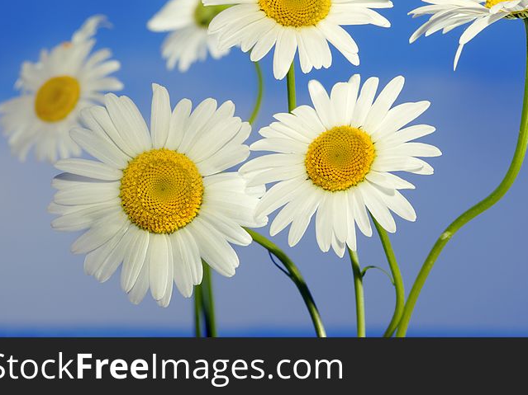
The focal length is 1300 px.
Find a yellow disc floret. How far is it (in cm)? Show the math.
Pixel: (161, 190)
Endpoints: (155, 232), (166, 148)
Size in the image = sqrt((166 - 155)^2 + (232 - 148)^2) = 85 px
Physical size ≈ 1.7 cm
Distance = focal length * physical size / size in the image = 1300 * 1.7 / 85 = 26.0 cm
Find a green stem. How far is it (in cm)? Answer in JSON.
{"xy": [509, 176], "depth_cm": 25.8}
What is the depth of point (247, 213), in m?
0.257
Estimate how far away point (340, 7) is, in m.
0.276
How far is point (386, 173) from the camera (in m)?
0.259
